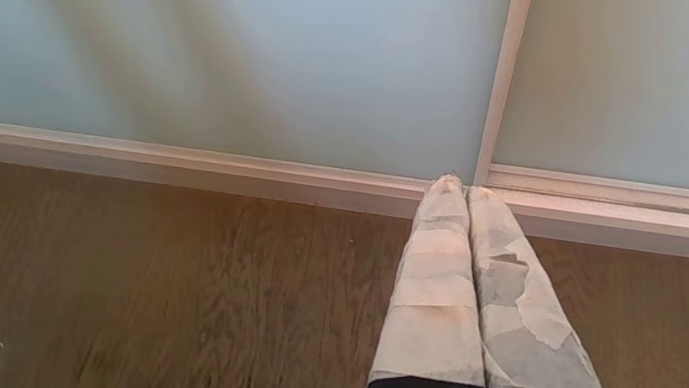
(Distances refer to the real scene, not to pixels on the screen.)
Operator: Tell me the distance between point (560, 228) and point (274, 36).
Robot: 45.3 centimetres.
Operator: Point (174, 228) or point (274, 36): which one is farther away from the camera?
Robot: Point (174, 228).
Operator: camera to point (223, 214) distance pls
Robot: 82.4 centimetres.
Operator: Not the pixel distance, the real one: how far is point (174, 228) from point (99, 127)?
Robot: 16.8 centimetres.
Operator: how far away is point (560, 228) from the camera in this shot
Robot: 72.6 centimetres.
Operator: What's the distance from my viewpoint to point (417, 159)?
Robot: 68.1 centimetres.
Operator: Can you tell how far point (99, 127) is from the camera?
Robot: 79.1 centimetres.
